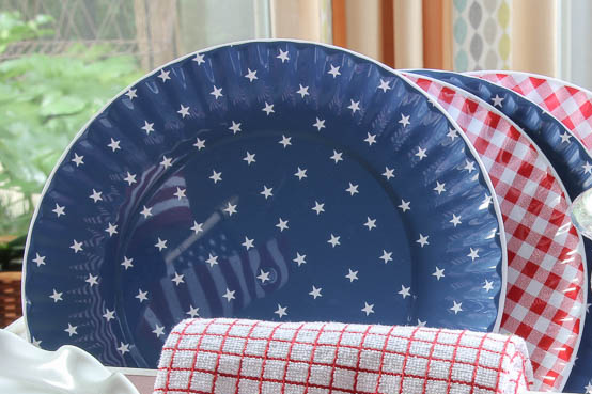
<question>Next: overall length of the blue plate with white stars located at [263, 207].</question>
<answer>About 31.2 cm, I think.</answer>
